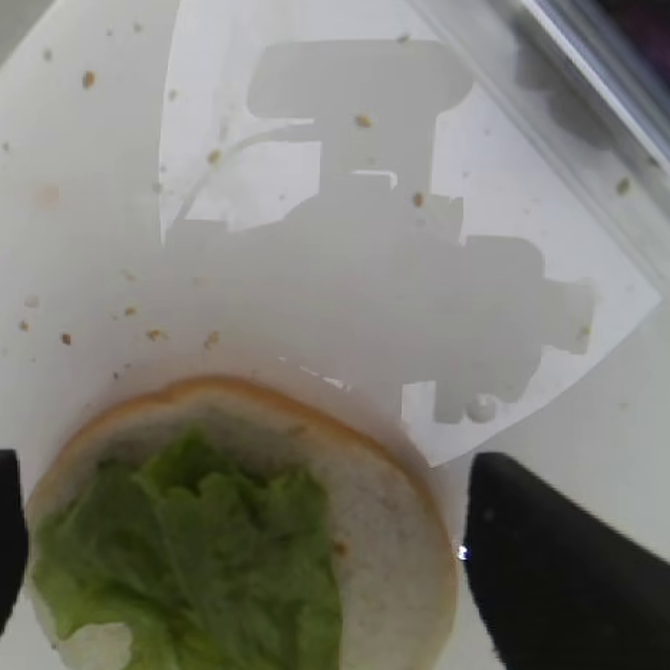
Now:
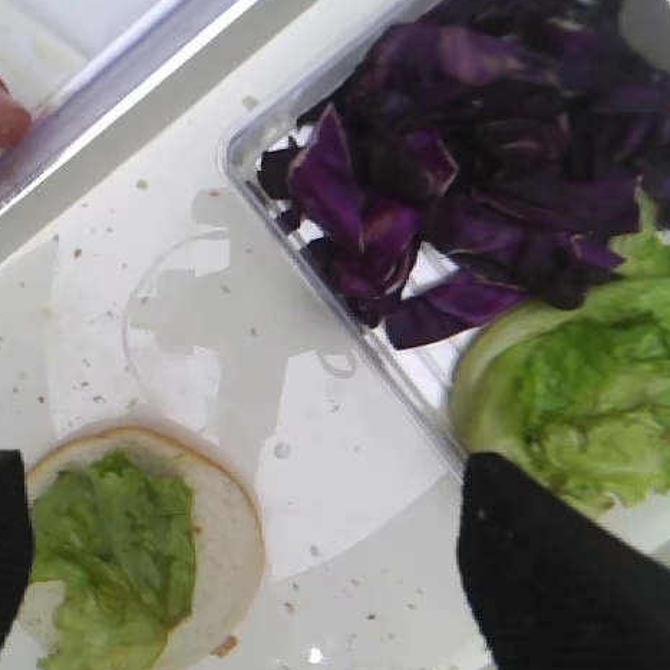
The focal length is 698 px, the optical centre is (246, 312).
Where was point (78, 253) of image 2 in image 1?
[89, 79]
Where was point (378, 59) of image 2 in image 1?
out of view
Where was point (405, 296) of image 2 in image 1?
out of view
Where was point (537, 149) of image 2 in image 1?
out of view
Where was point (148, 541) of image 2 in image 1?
[255, 586]
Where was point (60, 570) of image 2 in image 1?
[120, 613]
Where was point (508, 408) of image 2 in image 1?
out of view
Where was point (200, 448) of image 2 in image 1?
[332, 408]
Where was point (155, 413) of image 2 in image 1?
[252, 355]
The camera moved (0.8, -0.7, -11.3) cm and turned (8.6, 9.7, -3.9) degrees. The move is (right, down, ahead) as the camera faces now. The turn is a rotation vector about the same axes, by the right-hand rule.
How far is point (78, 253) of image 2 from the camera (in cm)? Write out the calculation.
Same point in image 1: (89, 79)
Lens distortion: small
Without the rotation = (89, 79) rotated by (-8.6, -9.7, 3.9) degrees = (-19, 168)
Shift in x = -19 - 78 = -97 px
Pixels from centre = -19 - 246 = -265 px
Depth = (focal length · move right - pixels from centre · move ahead) / shift = (698 · 0.8 - (-265) · (-11.3)) / (-97) = (558.4 - 2994.5) / (-97) = -2436.1 / (-97) = 25.1 cm
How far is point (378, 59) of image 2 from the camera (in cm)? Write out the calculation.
Same point in image 1: out of view, so can't triangulate
Estimated depth ≈ 20.5 cm
